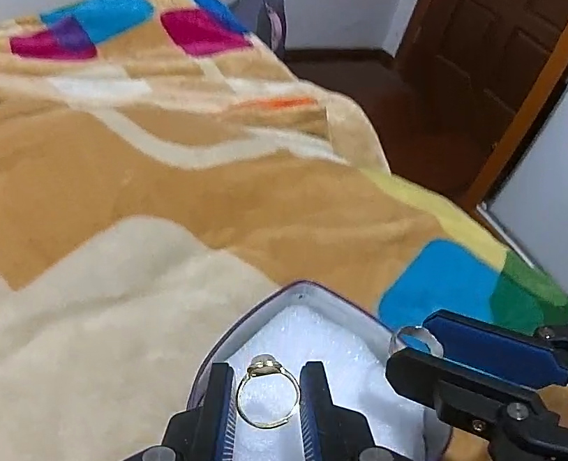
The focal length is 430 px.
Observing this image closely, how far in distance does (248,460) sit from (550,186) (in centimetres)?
118.7

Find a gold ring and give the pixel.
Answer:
[266, 395]

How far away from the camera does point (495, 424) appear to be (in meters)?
0.103

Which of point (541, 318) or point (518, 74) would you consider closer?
point (541, 318)

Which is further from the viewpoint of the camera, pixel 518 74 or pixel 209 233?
pixel 518 74

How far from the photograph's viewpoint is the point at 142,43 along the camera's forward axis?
52.9 cm

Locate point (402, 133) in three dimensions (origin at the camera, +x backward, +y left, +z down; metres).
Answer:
(-1.631, -0.468, -0.389)

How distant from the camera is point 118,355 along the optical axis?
175mm

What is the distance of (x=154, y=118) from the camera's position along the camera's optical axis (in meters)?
0.283

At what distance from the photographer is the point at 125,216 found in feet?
0.705

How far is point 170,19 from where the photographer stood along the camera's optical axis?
544 millimetres

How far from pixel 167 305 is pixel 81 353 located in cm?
4.9

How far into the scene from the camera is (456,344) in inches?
5.84

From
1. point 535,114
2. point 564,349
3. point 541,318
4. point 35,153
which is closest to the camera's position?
point 564,349

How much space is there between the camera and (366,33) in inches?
76.30

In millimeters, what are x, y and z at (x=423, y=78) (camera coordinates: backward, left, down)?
(-1929, -677, -750)

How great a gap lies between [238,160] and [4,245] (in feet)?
0.511

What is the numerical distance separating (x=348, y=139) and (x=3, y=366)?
418mm
